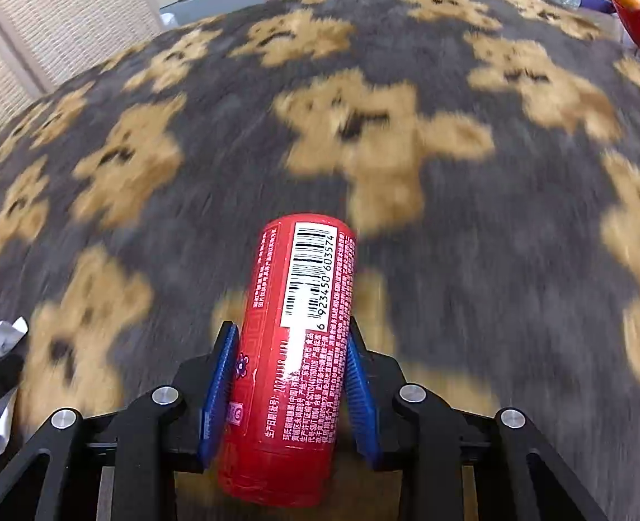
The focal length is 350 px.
| measured depth of the point at (147,347) | 0.13 m. |
| line length the point at (147,347) to the point at (396,150) | 0.15 m. |
| the point at (269,437) range from camera | 0.08 m. |
| real distance the point at (269,437) to the point at (364,74) | 0.21 m. |
| the point at (520,149) z-depth | 0.15 m. |
| closer to camera (the point at (364,74) vs the point at (111,481)) | The point at (111,481). |
